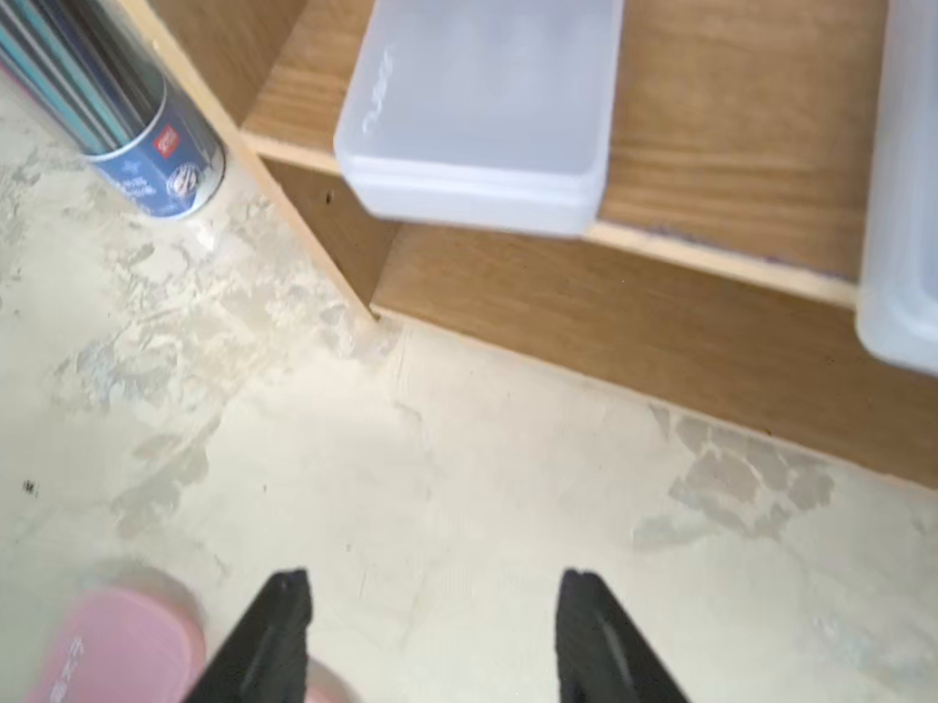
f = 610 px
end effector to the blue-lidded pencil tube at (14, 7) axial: 0.223 meters
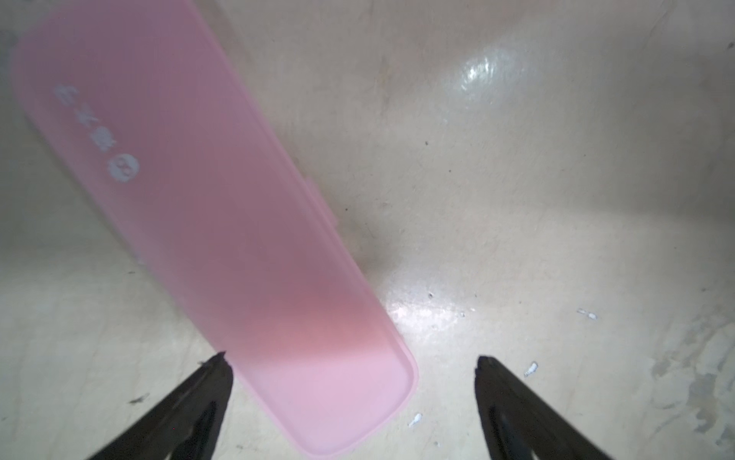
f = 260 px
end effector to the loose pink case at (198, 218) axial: 0.045 meters
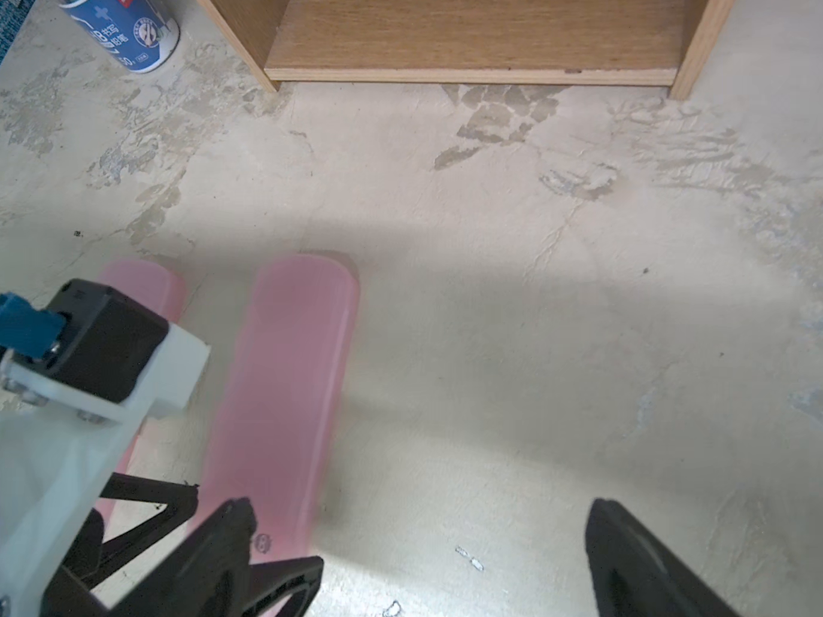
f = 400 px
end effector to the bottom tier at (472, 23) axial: 0.284 meters
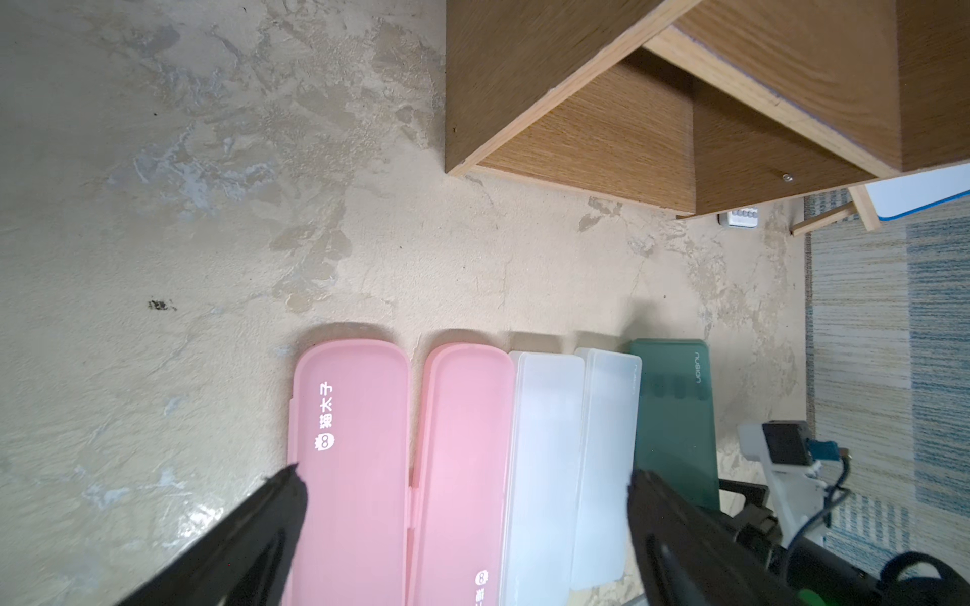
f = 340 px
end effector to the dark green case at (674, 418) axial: 0.193 meters
